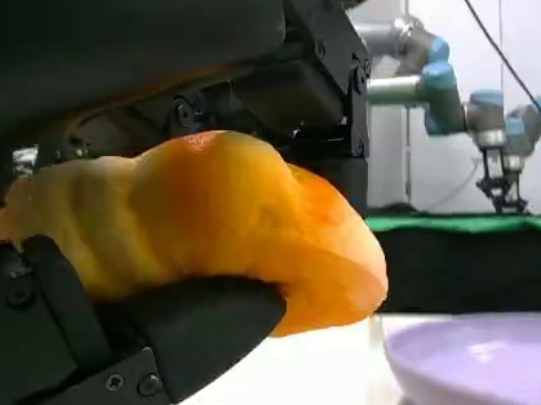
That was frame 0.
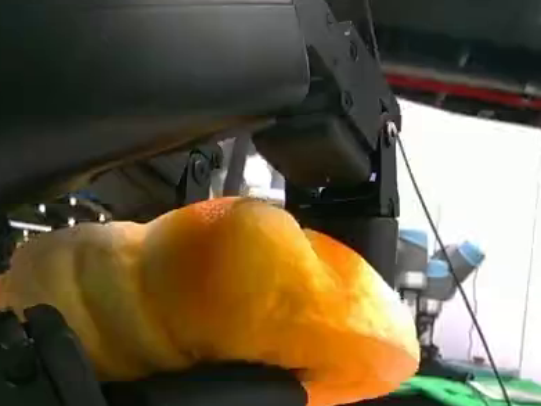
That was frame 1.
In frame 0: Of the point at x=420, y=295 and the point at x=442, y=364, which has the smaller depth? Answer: The point at x=442, y=364.
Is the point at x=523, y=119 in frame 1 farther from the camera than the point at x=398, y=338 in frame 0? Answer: Yes.
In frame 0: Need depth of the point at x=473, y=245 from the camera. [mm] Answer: 784mm.
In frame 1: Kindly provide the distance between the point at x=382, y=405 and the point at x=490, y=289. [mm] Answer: 1415mm.
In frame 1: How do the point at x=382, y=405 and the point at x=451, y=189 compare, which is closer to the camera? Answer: The point at x=382, y=405.
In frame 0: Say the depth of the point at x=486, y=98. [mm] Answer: 1158mm.
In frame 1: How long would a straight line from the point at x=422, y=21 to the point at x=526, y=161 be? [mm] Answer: 1951mm.
